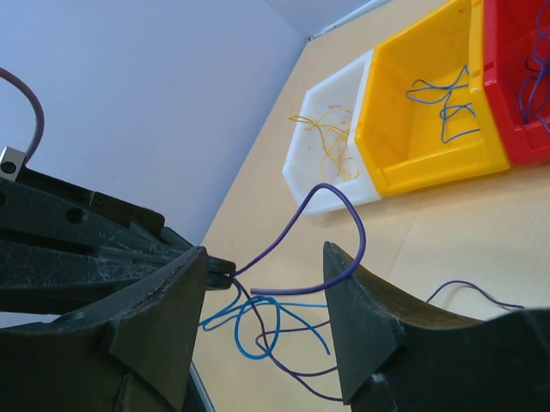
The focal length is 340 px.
Query: Determine which of the white bin at (340, 90) and the yellow bin at (413, 146) is farther from the gripper's fingertips and name it.
Result: white bin
Query: Determine if the red bin at (510, 36) sits right or left of the white bin at (340, 90) in the picture.
Result: right
Query: Imagine the robot picked up the white bin at (340, 90) and placed it at the red bin at (510, 36). Would it have moved the object closer to the camera or farther from the camera?
Result: closer
Query: Relative to where the red bin at (510, 36) is in the frame, is the yellow bin at (413, 146) up or down?
Result: down
